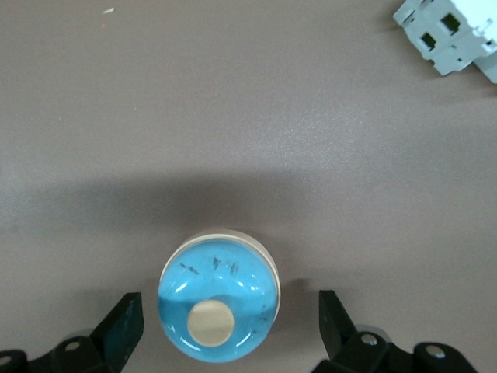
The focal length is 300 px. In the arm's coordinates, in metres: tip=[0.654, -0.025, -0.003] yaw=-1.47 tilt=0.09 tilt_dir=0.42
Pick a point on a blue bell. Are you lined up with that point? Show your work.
Blue bell: pixel (219, 305)
Spot straight below the gripper: (230, 297)
Gap right in the picture ≈ -0.001 m
Gap up in the picture ≈ 0.013 m (as if seen from straight overhead; perspective puts the point's pixel below the landing spot)
Picture right, in the arm's axes = (cos(yaw), sin(yaw)) = (cos(-1.47), sin(-1.47)) = (0.101, -0.995)
Picture up, in the arm's axes = (-sin(yaw), cos(yaw)) = (0.995, 0.101)
Move = gap right × picture right + gap up × picture up = -0.001 × (0.101, -0.995) + 0.013 × (0.995, 0.101) = (0.013, 0.002) m
New position = tip + move = (0.654, -0.025) + (0.013, 0.002) = (0.667, -0.023) m
Length of the move = √(0.013² + 0.002²) = 0.013 m
Lined up (within 0.02 m)? 0.013 < 0.02, so yes
